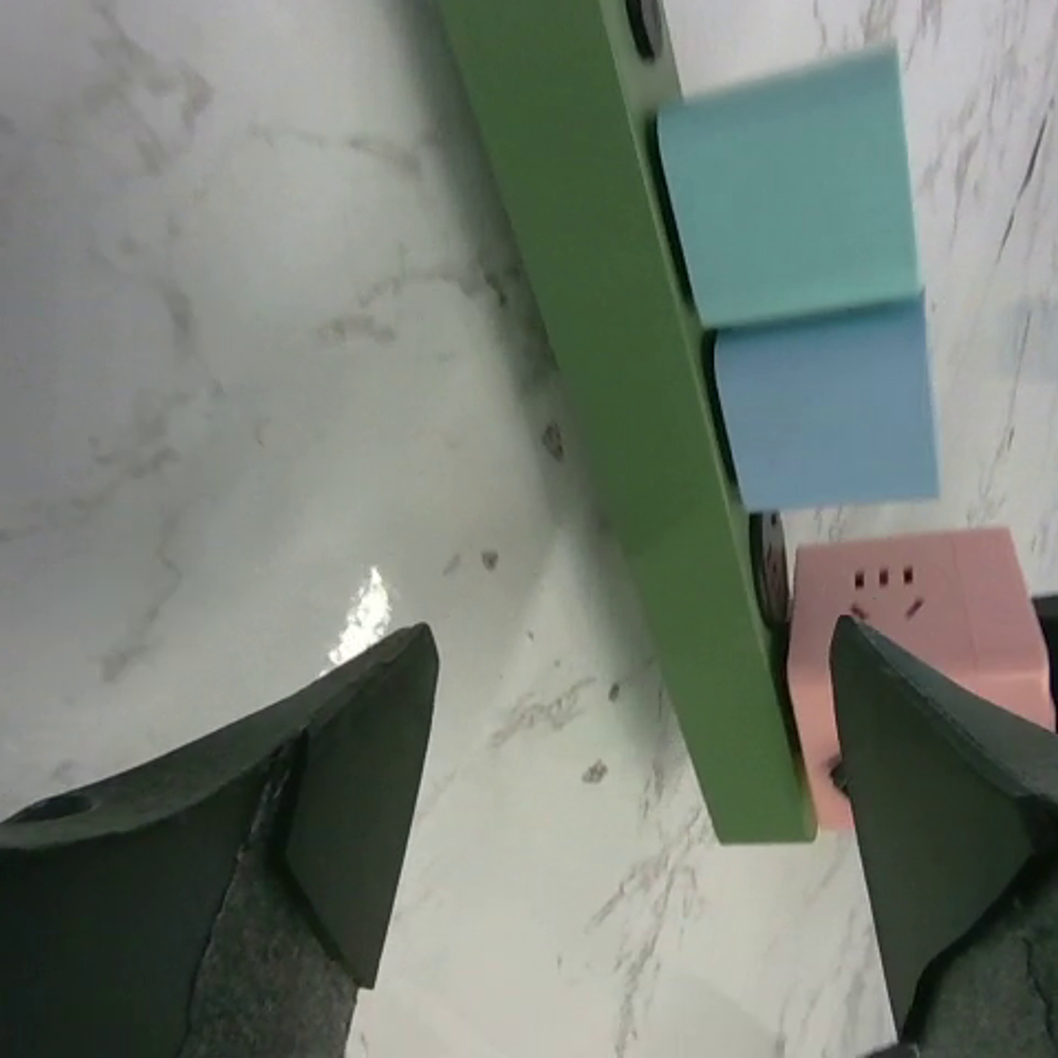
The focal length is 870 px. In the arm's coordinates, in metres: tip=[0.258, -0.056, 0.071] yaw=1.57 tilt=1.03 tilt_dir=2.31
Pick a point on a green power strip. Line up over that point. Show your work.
Green power strip: pixel (569, 78)
Where the gripper would land: (403, 569)
Error right in the picture ≈ 0.011 m
Error up in the picture ≈ 0.093 m
Picture right, in the arm's axes = (cos(yaw), sin(yaw)) = (cos(1.57), sin(1.57)) = (0.001, 1.000)
Picture up, in the arm's axes = (-sin(yaw), cos(yaw)) = (-1.000, 0.001)
Move = error right × picture right + error up × picture up = 0.011 × (0.001, 1.000) + 0.093 × (-1.000, 0.001) = (-0.093, 0.011) m
New position = tip + move = (0.258, -0.056) + (-0.093, 0.011) = (0.165, -0.045) m
Distance to move = √((-0.093)² + 0.011²) = 0.094 m
Lined up before moving (within 0.02 m)? 0.094 ≥ 0.02, so no
